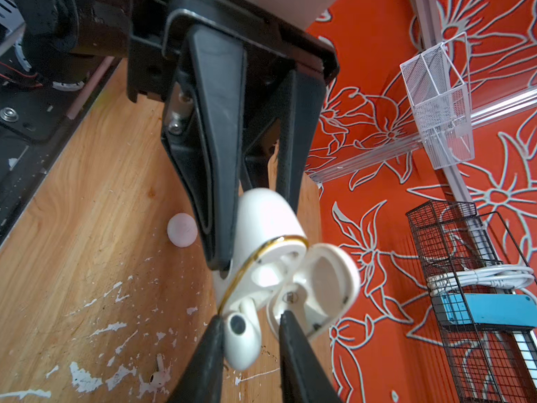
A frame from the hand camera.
What gripper opening do I need for the earbud at 241,322?
about 1.3cm

Give an estimate of the distance between the lid at 319,291 and the earbud at 241,322.
about 3.0cm

